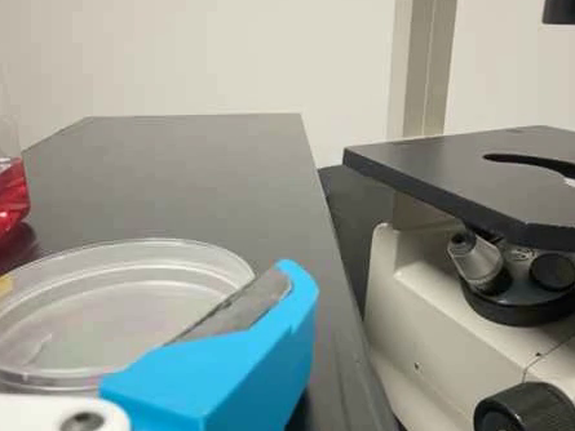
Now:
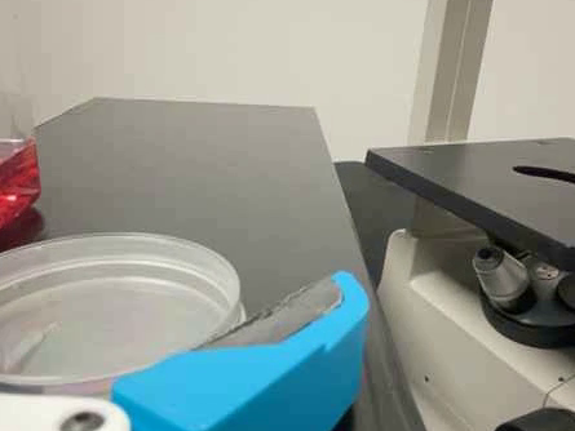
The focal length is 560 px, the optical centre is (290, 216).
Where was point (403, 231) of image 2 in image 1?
[385, 225]
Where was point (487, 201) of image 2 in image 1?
[455, 188]
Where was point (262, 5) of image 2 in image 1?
[246, 17]
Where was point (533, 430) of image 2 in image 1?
[511, 403]
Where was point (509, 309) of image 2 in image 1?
[487, 291]
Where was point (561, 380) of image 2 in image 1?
[538, 355]
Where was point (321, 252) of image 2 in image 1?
[298, 246]
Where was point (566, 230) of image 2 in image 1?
[527, 209]
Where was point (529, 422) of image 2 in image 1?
[507, 396]
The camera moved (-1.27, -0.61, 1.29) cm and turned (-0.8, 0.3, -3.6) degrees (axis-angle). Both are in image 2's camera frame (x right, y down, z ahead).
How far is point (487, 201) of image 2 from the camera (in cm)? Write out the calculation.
In image 1: (455, 188)
Lens distortion: small
Corrected for the turn = (455, 188) rotated by (0.8, -0.3, 3.6) degrees = (454, 191)
Shift in x = 454 - 487 = -33 px
Pixels from centre = 454 - 290 = 164 px
Depth = (focal length * move right - pixels from centre * move ahead) / shift = (560 * (-1.27) - 164 * 1.29) / (-33) = (-711.2 - 211.56) / (-33) = -922.76 / (-33) = 28.0 cm
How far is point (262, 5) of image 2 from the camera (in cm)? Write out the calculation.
In image 1: (246, 17)
Lens distortion: small
Corrected for the turn = (246, 17) rotated by (0.8, -0.3, 3.6) degrees = (256, 6)
Shift in x = 256 - 262 = -6 px, too small to triangulate
Depth: about 96.0 cm
